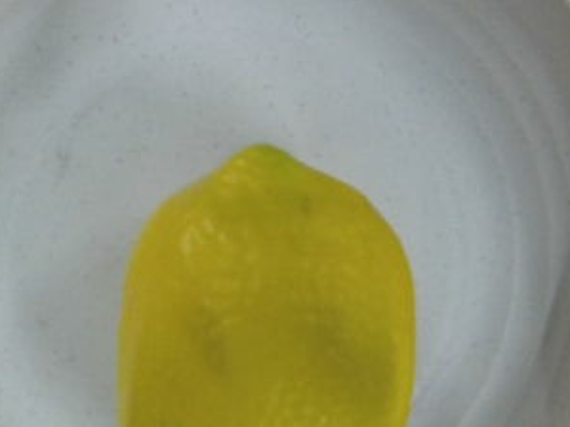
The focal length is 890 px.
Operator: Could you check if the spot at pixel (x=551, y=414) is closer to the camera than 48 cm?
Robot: Yes.
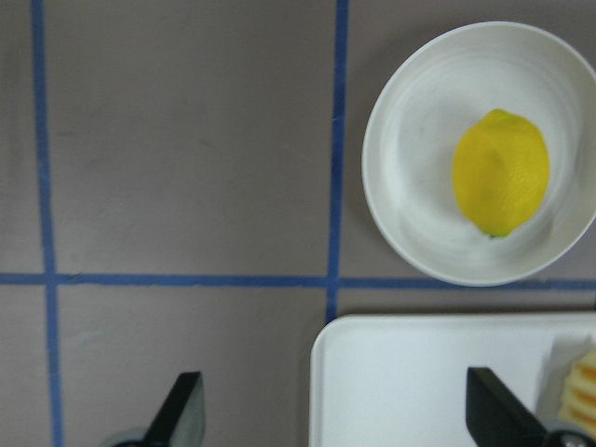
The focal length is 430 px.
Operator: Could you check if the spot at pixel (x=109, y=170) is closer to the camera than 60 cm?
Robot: Yes.
